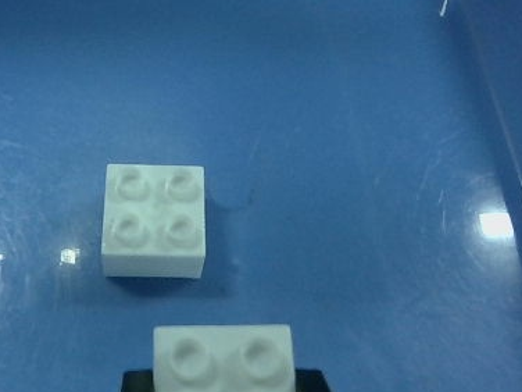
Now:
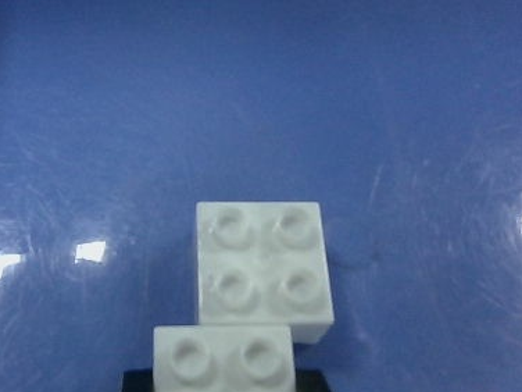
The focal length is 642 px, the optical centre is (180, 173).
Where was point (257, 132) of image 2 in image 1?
[163, 106]
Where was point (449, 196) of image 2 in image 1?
[313, 156]
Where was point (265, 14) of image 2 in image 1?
[176, 10]
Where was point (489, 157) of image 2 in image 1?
[349, 125]
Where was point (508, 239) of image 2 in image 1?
[358, 190]
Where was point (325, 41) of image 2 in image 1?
[224, 32]
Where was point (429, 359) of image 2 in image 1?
[286, 279]
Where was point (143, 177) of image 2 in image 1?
[68, 142]
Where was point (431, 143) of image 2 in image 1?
[303, 114]
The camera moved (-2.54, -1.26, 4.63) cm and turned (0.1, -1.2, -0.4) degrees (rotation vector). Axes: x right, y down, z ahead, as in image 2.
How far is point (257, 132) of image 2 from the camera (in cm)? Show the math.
Match in image 1: (163, 106)
Lens distortion: small
Corrected for the turn = (163, 106) rotated by (-0.1, 1.2, 0.4) degrees = (177, 107)
Disparity in x = 177 − 257 = -80 px
Pixels from centre = 177 − 180 = -3 px
Depth = (focal length × move right − pixels from centre × move ahead) / disparity = (642 × (-2.54) − (-3) × 4.63) / (-80) = (-1630.68 − (-13.89)) / (-80) = -1616.79 / (-80) = 20.2 cm
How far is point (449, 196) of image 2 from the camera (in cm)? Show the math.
Match in image 1: (313, 156)
Lens distortion: small
Corrected for the turn = (313, 156) rotated by (-0.1, 1.2, 0.4) degrees = (327, 158)
Disparity in x = 327 − 449 = -122 px
Pixels from centre = 327 − 180 = 147 px
Depth = (focal length × move right − pixels from centre × move ahead) / disparity = (642 × (-2.54) − 147 × 4.63) / (-122) = (-1630.68 − 680.61) / (-122) = -2311.29 / (-122) = 18.9 cm
